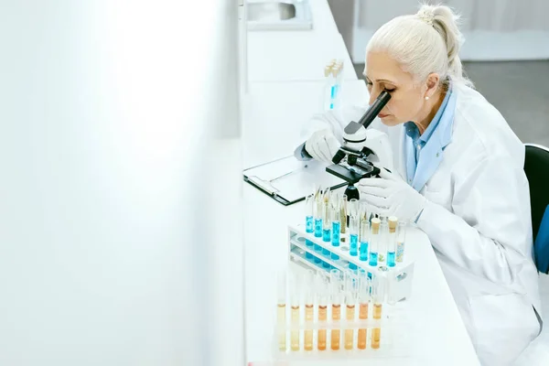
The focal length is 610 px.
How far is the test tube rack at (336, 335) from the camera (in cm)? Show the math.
Edge pixels: (274, 333), (411, 333)
True span ≈ 33.6 cm
Span in pixels = 411 - 274 = 137 px
Depth = focal length · true span / span in pixels = 610 · 33.6 / 137 = 149.6 cm
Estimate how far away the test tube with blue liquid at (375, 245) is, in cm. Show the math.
Edge pixels: (375, 217), (372, 266)
True span ≈ 12.9 cm
Span in pixels = √((375 - 372)² + (266 - 217)²) = 49 px
Depth = focal length · true span / span in pixels = 610 · 12.9 / 49 = 160.6 cm
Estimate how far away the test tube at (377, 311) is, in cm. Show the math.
Edge pixels: (378, 275), (374, 348)
True span ≈ 17.9 cm
Span in pixels = √((378 - 374)² + (348 - 275)²) = 73 px
Depth = focal length · true span / span in pixels = 610 · 17.9 / 73 = 149.6 cm
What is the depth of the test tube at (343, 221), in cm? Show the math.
Edge pixels: (343, 194), (343, 242)
True span ≈ 13.6 cm
Span in pixels = 242 - 194 = 48 px
Depth = focal length · true span / span in pixels = 610 · 13.6 / 48 = 172.8 cm
